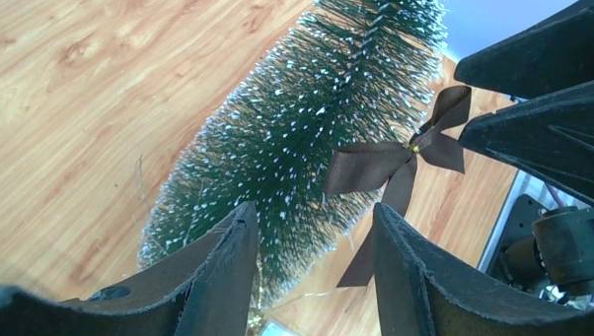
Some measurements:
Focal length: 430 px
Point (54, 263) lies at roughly 429 millimetres from the camera.
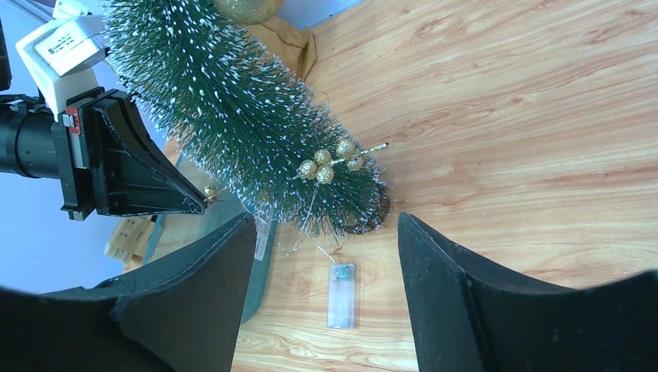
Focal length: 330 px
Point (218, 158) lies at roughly 229 millimetres from the camera.
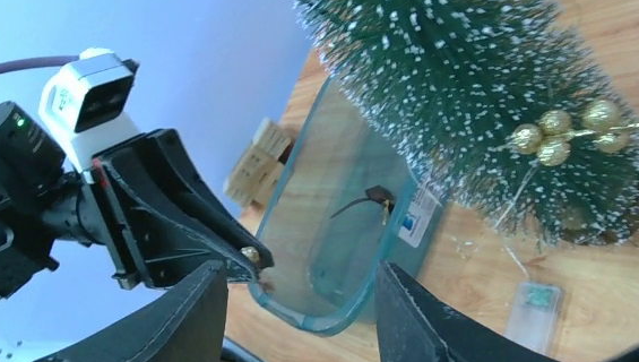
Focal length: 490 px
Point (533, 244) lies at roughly 437 millimetres from the camera.
